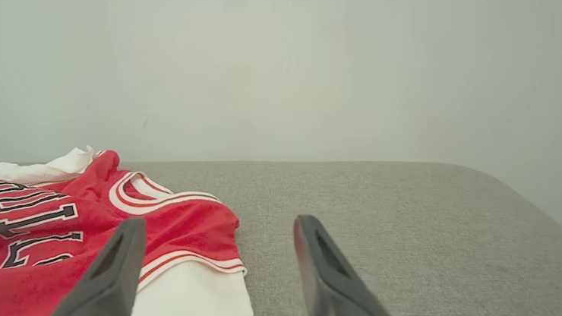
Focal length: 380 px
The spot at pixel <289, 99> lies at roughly 0.662 m from the camera.
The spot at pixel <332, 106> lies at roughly 0.674 m from the camera.
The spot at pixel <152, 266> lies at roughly 0.239 m from the camera.
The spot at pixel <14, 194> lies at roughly 0.293 m from the camera.
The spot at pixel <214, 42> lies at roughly 0.617 m from the camera.
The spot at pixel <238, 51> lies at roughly 0.627 m from the camera.
